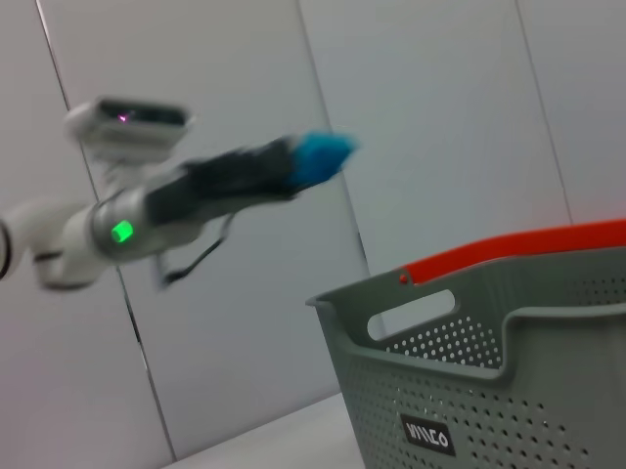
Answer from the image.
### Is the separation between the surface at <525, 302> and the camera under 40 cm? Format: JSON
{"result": false}

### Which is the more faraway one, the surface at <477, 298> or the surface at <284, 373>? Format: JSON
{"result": "surface at <284, 373>"}

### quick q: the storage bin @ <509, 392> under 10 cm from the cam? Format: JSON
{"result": false}

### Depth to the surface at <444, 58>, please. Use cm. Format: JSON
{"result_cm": 70.7}

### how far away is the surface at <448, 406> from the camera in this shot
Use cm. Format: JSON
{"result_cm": 37.6}

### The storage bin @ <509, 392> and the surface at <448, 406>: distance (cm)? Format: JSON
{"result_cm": 6.1}

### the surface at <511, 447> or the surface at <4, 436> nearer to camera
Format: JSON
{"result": "surface at <511, 447>"}

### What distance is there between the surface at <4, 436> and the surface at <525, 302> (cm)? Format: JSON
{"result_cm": 66.1}

